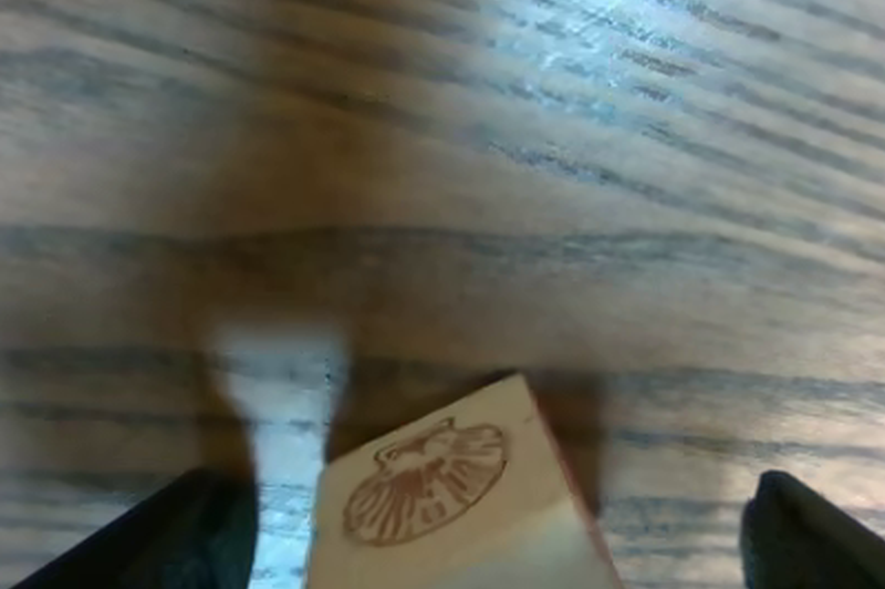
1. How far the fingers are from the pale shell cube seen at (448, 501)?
Distance is 1.7 centimetres.
